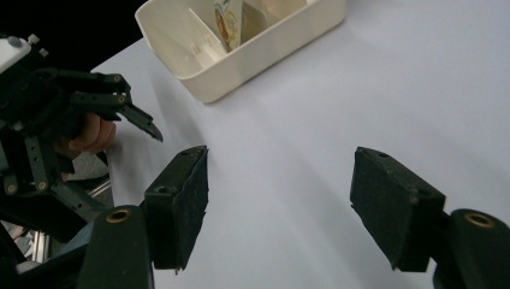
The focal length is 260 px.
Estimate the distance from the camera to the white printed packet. The depth is 281 millimeters.
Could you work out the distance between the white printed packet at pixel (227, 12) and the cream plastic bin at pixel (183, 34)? Best guess: 118 millimeters.
